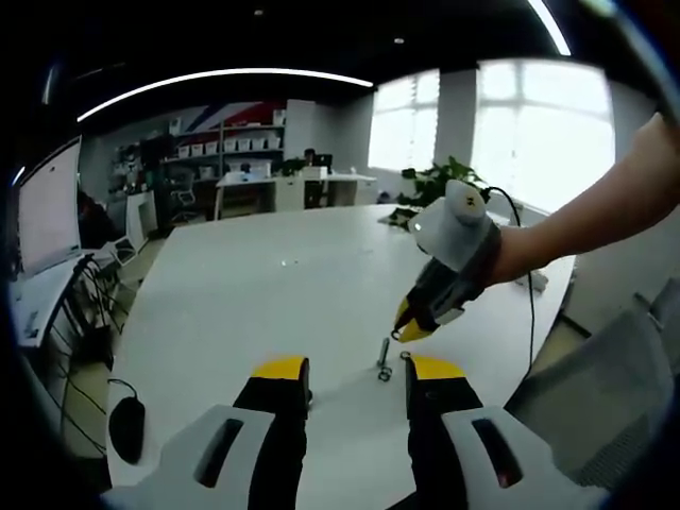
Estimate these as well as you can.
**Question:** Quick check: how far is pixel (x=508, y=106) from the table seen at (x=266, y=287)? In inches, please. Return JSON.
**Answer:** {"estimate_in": 118.7}

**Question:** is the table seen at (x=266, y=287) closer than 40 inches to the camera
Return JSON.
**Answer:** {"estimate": true}

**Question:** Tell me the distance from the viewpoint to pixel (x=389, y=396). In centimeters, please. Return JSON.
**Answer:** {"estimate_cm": 27.7}

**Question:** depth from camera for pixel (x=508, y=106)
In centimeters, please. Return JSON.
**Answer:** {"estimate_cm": 172.5}

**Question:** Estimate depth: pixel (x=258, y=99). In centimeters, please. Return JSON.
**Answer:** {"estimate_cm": 413.5}

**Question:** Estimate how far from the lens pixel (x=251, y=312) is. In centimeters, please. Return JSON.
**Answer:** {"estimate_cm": 41.5}

